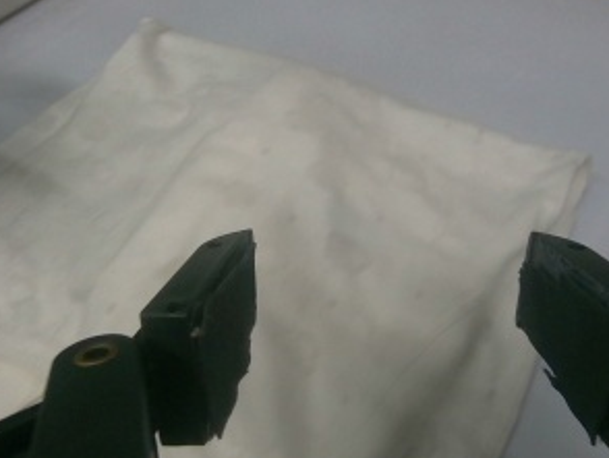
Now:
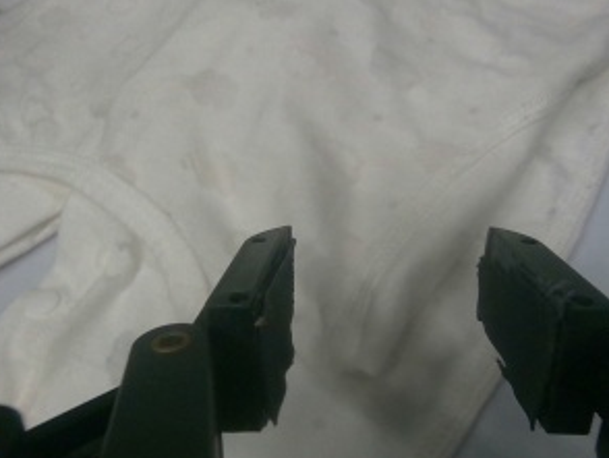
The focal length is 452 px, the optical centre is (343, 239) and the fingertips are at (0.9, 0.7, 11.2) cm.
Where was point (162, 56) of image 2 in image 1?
[137, 245]
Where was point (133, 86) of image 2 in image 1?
[110, 276]
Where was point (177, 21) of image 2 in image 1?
[149, 199]
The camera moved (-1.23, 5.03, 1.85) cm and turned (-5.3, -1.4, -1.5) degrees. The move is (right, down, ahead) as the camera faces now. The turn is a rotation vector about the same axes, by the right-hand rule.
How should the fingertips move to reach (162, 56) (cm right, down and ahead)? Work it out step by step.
Same point in image 1: (137, 245)
Lens distortion: small
With the camera's turn undone = (137, 245) rotated by (5.3, 1.4, 1.5) degrees = (150, 198)
Disparity in y = 198 - 56 = 142 px
Pixels from centre = 198 - 239 = -41 px
Depth = (focal length × move down - pixels from centre × move ahead) / disparity = (452 × 5.03 - (-41) × 1.85) / 142 = (2273.56 - (-75.85)) / 142 = 2349.41 / 142 = 16.5 cm
Right of the camera = (x - centre x) × depth / focal length = (162 - 343) × 16.5 / 452 = -6.6 cm
Down from the camera = (y - centre y) × depth / focal length = (56 - 239) × 16.5 / 452 = -6.7 cm
From the fingertips = (right, down, depth) - fingertips = (-6.6, -6.7, 16.5) - (0.9, 0.7, 11.2) = (-7.5, -7.4, 5.3) cm
Between the fingers? no
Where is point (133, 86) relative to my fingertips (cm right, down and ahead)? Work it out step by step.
Same point in image 1: (110, 276)
Lens distortion: small
With the camera's turn undone = (110, 276) rotated by (5.3, 1.4, 1.5) degrees = (124, 228)
Disparity in y = 228 - 86 = 142 px
Pixels from centre = 228 - 239 = -11 px
Depth = (focal length × move down - pixels from centre × move ahead) / disparity = (452 × 5.03 - (-11) × 1.85) / 142 = (2273.56 - (-20.35)) / 142 = 2293.91 / 142 = 16.2 cm
Right of the camera = (x - centre x) × depth / focal length = (133 - 343) × 16.2 / 452 = -7.5 cm
Down from the camera = (y - centre y) × depth / focal length = (86 - 239) × 16.2 / 452 = -5.5 cm
From the fingertips = (right, down, depth) - fingertips = (-7.5, -5.5, 16.2) - (0.9, 0.7, 11.2) = (-8.4, -6.2, 5.0) cm
Between the fingers? no
